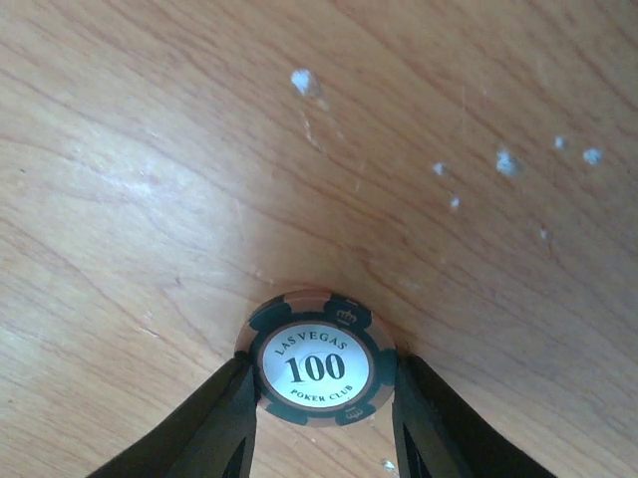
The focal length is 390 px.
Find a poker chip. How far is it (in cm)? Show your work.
Location: (322, 354)
Opposite edges: (248, 358), (396, 358)
Size in pixels = 396 - 248 = 148 px
True size ≈ 3.4 cm
Distance = focal length * true size / size in pixels = 390 * 3.4 / 148 = 9.0 cm
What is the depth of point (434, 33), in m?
0.066
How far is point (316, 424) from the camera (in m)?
0.096
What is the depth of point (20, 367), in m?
0.107
